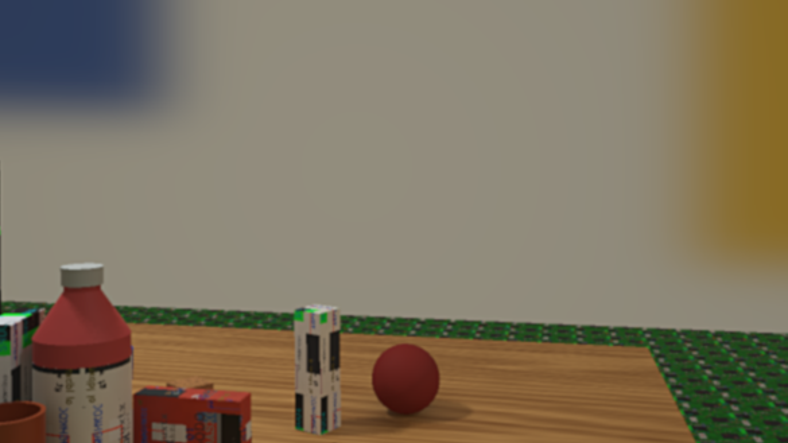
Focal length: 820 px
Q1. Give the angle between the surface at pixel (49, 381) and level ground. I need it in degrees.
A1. 90

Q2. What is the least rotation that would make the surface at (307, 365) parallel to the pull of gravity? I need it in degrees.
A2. 0

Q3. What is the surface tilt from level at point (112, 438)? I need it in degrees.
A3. 90

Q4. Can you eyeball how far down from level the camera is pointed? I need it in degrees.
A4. 5

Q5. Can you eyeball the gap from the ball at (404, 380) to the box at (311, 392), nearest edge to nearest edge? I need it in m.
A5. 0.041

